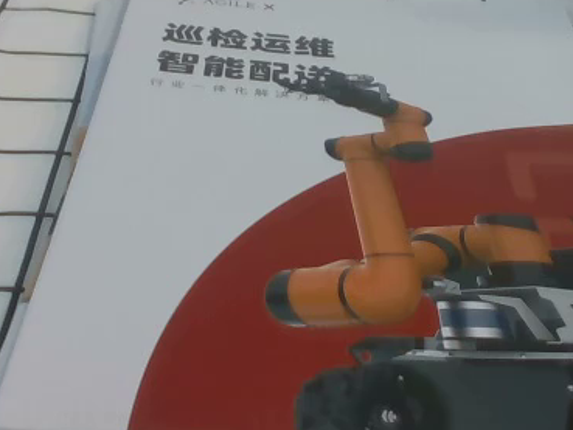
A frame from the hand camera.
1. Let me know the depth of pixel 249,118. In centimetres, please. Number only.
38.7
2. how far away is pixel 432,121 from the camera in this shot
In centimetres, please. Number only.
39.2
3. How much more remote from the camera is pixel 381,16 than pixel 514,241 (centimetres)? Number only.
13.7
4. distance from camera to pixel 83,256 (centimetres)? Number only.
31.6
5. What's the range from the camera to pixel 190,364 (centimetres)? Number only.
28.1
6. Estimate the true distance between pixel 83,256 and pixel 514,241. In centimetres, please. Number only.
15.0
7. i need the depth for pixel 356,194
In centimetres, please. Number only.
35.0
